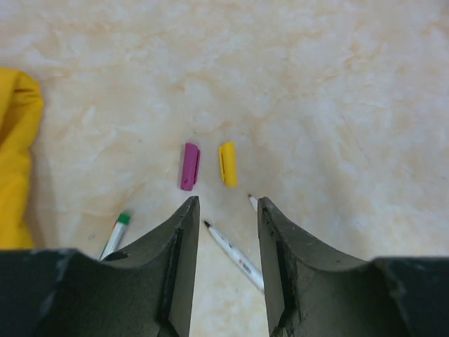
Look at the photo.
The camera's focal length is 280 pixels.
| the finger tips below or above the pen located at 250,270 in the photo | above |
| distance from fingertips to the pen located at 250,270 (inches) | 4.6 |
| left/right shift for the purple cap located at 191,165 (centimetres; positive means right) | -3.4 |
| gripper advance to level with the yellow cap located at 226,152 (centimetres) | 9.3 |
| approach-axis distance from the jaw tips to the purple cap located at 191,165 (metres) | 0.077 |
